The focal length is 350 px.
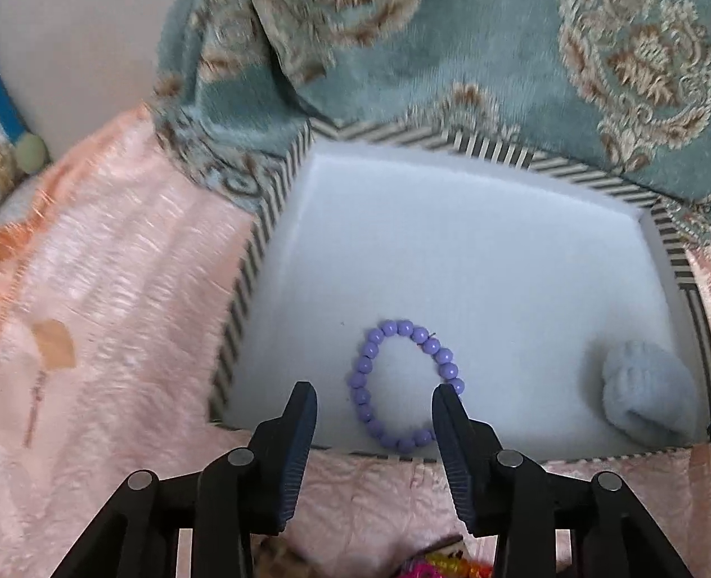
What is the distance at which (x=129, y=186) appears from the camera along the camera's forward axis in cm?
27.0

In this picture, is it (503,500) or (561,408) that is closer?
(503,500)

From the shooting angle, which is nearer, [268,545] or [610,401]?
[268,545]

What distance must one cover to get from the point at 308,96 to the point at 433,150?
0.124 metres

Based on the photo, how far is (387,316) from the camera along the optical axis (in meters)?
0.200

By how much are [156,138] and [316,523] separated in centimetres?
35.6

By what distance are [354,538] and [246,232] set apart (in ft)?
0.680

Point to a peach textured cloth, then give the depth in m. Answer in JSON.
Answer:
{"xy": [95, 291], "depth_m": 0.212}

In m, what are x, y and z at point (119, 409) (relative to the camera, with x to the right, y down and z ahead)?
(-0.128, 0.062, 0.146)

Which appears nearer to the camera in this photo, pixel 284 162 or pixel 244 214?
pixel 284 162

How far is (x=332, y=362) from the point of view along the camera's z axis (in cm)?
18.5

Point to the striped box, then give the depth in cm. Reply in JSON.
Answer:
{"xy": [243, 303], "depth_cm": 17.8}

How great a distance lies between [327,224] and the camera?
0.776 feet

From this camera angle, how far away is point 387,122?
11.08 inches

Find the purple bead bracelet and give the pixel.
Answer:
(405, 388)

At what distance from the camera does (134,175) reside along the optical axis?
10.95 inches

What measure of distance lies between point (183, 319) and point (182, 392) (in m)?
0.043

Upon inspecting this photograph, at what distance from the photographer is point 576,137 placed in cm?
24.9

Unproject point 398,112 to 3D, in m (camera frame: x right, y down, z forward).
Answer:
(0.036, -0.157, 0.277)

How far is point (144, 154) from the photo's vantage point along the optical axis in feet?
0.939
